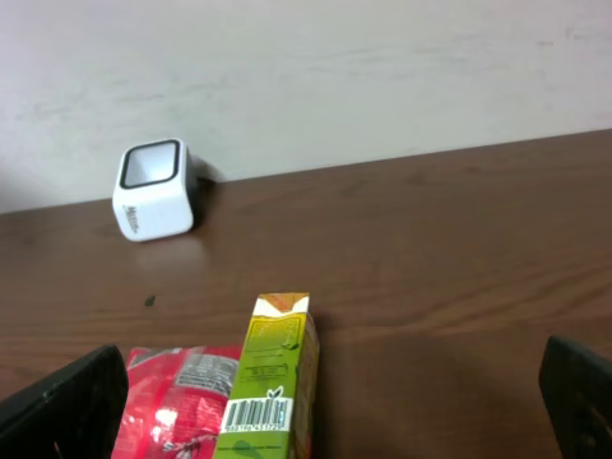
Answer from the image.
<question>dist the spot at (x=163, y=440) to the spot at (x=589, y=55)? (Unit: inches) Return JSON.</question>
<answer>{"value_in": 25.0}</answer>
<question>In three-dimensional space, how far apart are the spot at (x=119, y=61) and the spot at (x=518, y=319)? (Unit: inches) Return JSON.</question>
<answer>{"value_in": 22.0}</answer>
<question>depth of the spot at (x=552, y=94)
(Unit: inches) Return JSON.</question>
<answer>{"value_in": 21.5}</answer>
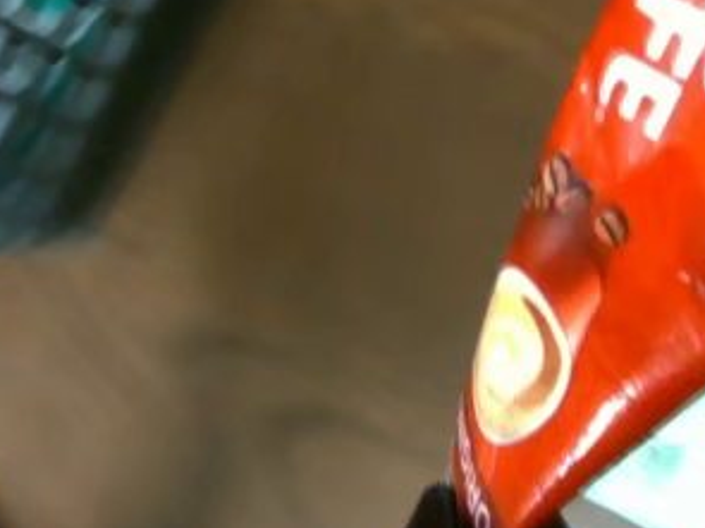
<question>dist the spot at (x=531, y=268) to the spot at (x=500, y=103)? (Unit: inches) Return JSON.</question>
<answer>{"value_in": 12.1}</answer>
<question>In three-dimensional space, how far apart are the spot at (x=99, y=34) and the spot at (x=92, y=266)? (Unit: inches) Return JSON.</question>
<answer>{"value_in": 6.0}</answer>
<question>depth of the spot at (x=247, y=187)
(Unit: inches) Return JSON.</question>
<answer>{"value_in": 18.4}</answer>
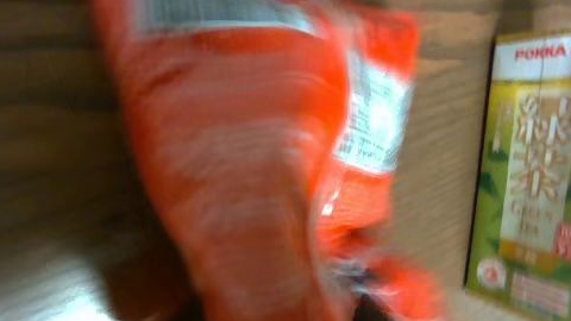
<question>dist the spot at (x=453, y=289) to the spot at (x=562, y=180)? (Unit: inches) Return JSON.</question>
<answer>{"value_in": 3.0}</answer>
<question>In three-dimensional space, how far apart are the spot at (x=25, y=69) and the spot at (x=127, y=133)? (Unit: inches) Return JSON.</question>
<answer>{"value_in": 1.2}</answer>
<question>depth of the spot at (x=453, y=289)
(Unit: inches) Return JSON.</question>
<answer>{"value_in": 7.9}</answer>
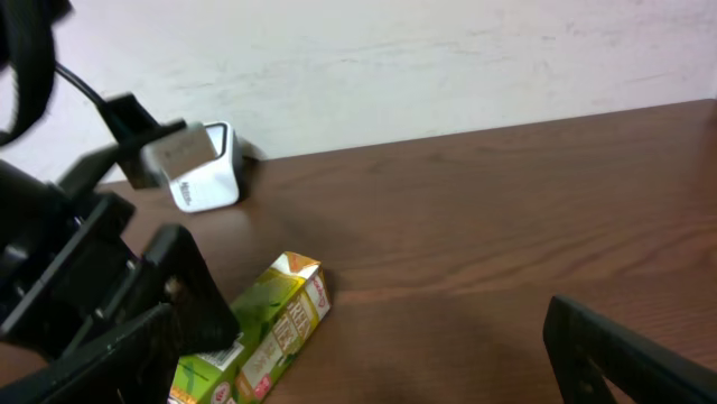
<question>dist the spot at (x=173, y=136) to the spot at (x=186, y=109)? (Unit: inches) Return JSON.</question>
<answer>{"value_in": 17.2}</answer>
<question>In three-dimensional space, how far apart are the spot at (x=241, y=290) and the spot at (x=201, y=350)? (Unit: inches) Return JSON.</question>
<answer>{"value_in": 6.9}</answer>
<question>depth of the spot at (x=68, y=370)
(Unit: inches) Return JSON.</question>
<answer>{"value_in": 2.5}</answer>
